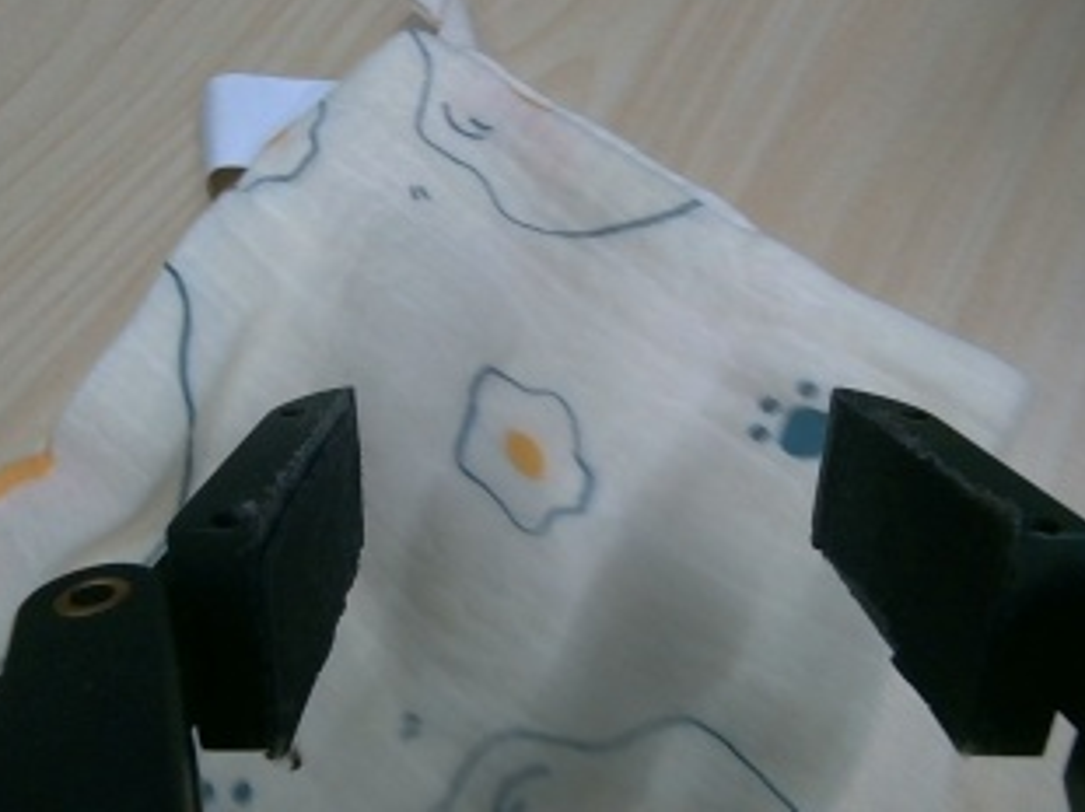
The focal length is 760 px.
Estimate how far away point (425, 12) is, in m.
0.198
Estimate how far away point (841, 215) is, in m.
0.171
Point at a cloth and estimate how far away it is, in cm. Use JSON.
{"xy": [610, 652], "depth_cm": 13.3}
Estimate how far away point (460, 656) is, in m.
0.133
